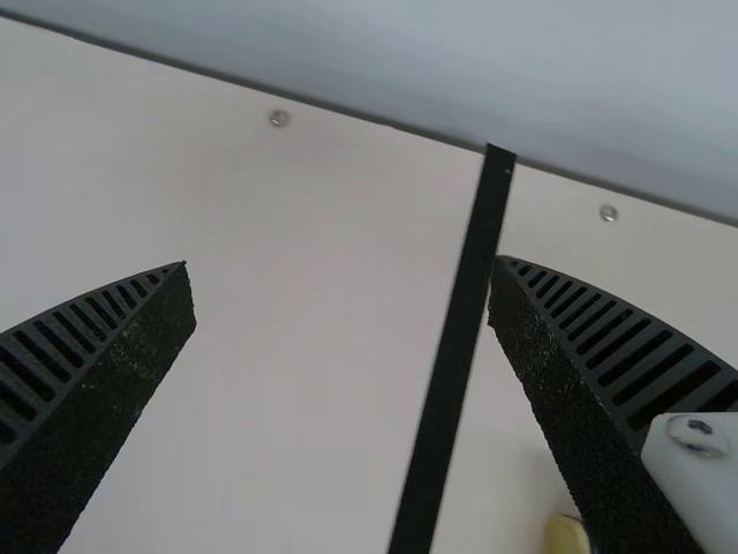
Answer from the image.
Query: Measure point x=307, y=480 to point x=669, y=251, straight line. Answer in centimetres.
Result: 30.1 cm or so.
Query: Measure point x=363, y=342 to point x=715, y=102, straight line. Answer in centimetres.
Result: 27.7 cm or so.
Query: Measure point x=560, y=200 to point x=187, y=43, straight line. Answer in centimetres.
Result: 32.4 cm or so.
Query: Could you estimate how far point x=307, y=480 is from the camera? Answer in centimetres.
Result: About 27.2 cm.
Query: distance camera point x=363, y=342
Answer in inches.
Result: Around 11.7 in.
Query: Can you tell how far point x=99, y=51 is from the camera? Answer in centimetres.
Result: 34.4 cm or so.
